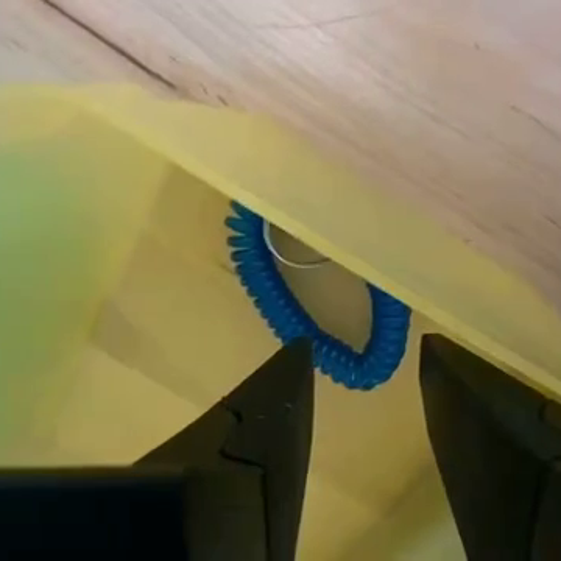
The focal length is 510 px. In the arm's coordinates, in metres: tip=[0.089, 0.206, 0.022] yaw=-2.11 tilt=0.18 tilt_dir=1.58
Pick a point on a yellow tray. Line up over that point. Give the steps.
Yellow tray: at (69, 314)
Where the gripper would land: (383, 304)
Gap right in the image ~ -0.092 m
Gap up in the image ~ -0.012 m
Image right, in the arm's axes = (cos(yaw), sin(yaw)) = (cos(-2.11), sin(-2.11)) = (-0.513, -0.858)
Image up, in the arm's axes = (-sin(yaw), cos(yaw)) = (0.858, -0.513)
Move = gap right * image right + gap up * image up = -0.092 * (-0.513, -0.858) + (-0.012) * (0.858, -0.513) = (0.037, 0.085) m
New position = tip + move = (0.089, 0.206) + (0.037, 0.085) = (0.126, 0.291) m
Distance to move = sqrt(0.037**2 + 0.085**2) = 0.093 m
Lined up to begin with (within 0.02 m)? 0.093 >= 0.02, so no
